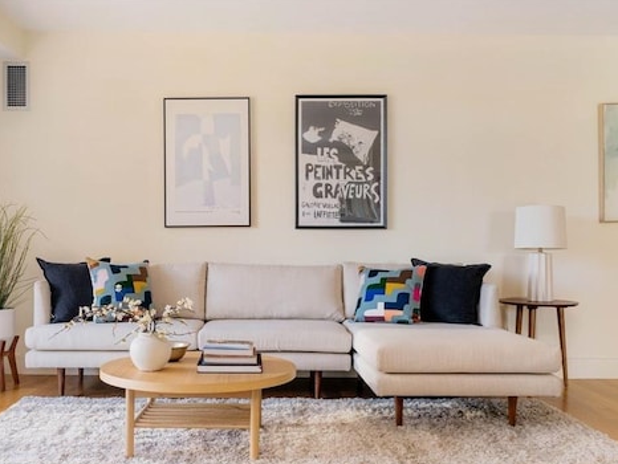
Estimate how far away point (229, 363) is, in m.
2.383
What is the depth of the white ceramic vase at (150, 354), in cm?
238.1
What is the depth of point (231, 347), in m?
2.480
